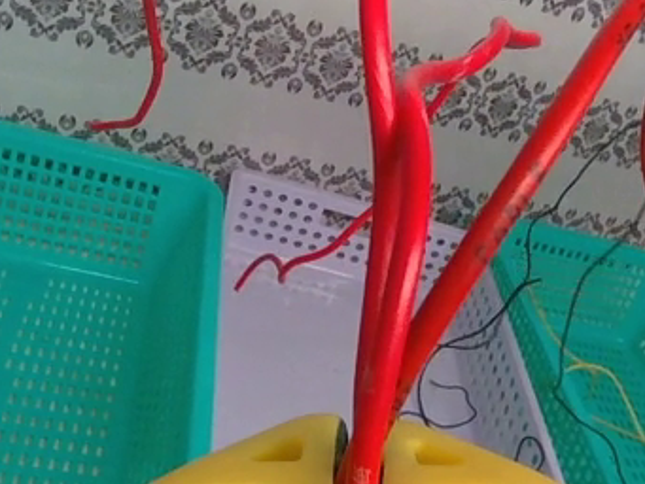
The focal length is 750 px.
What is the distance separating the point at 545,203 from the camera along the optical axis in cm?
80.7

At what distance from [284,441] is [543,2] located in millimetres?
651

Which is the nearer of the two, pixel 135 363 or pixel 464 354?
pixel 135 363

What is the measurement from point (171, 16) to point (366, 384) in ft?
1.869

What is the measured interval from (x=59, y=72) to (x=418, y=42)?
306 millimetres

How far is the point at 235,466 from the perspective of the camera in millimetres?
80

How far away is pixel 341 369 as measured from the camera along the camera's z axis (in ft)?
2.107

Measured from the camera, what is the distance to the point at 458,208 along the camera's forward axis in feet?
2.578

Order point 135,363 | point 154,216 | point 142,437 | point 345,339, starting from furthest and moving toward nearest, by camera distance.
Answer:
point 345,339 → point 154,216 → point 135,363 → point 142,437

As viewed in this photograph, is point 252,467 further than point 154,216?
No

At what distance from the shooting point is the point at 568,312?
0.801 metres

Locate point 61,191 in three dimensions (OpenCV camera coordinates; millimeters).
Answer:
(-209, -41, 602)

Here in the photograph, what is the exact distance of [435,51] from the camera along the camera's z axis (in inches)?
26.17

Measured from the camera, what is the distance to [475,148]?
742 millimetres

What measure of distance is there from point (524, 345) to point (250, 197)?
0.279 metres

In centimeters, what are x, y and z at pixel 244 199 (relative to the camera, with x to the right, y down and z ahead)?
(-7.2, -4.0, 70.0)

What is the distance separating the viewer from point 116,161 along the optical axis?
59.8 cm
